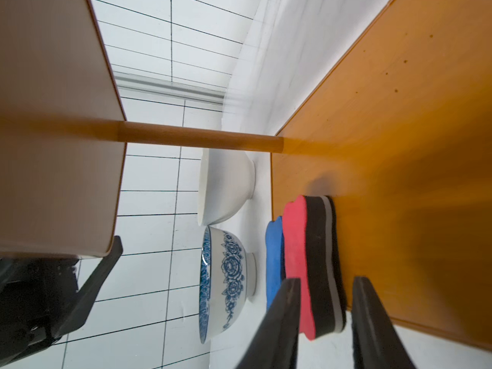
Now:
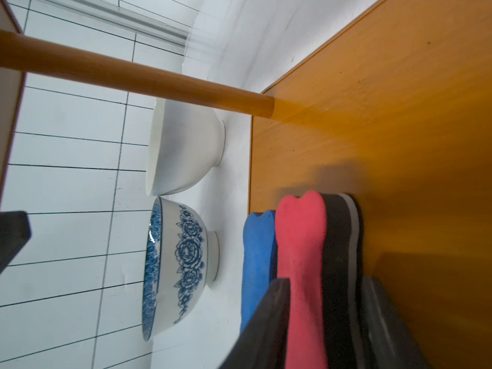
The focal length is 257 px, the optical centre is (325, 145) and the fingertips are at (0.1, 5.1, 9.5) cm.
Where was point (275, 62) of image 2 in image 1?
[283, 111]
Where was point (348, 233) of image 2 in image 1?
[324, 219]
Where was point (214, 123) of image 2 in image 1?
[246, 163]
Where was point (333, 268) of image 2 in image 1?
[313, 242]
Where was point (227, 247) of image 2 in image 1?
[261, 261]
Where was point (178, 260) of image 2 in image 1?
[224, 273]
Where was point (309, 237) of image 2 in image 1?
[299, 226]
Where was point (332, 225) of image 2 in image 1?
[311, 212]
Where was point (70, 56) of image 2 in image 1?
[153, 129]
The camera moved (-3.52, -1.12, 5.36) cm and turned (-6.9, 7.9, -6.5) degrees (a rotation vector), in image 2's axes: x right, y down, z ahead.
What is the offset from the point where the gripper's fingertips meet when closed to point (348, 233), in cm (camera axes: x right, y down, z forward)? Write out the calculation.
Same point in image 1: (324, 219)
Lens distortion: small
Corrected for the turn = (324, 219) rotated by (6.9, -7.9, 6.5) degrees = (282, 185)
Shift in x = 282 − 348 = -66 px
Pixels from centre = 282 − 325 = -43 px
Depth = (focal length × move right − pixels from centre × move ahead) ÷ shift = (257 × (-3.52) − (-43) × 5.36) ÷ (-66) = (-904.64 − (-230.48)) ÷ (-66) = -674.16 ÷ (-66) = 10.2 cm
Right of the camera ≈ 0.9 cm
Down from the camera ≈ 3.3 cm
Offset = (right, down, depth) − fingertips = (0.9, 3.3, 10.2) − (0.1, 5.1, 9.5) = (0.8, -1.8, 0.7) cm
Would closing now pinch that exact spot? maybe
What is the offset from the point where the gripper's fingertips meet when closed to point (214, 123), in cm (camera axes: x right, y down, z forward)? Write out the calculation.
Same point in image 1: (246, 163)
Lens distortion: small
Corrected for the turn = (246, 163) rotated by (6.9, -7.9, 6.5) degrees = (205, 121)
Shift in x = 205 − 214 = -9 px, too small to triangulate
Depth ≈ 28.3 cm
Right of the camera = (x − centre x) × depth ÷ focal length = (214 − 325) × 28.3 ÷ 257 = -12.2 cm
Down from the camera = (y − centre y) × depth ÷ focal length = (123 − 145) × 28.3 ÷ 257 = -2.4 cm
Offset = (right, down, depth) − fingertips = (-12.2, -2.4, 28.3) − (0.1, 5.1, 9.5) = (-12.3, -7.5, 18.8) cm
Would closing now pinch that exact spot? no
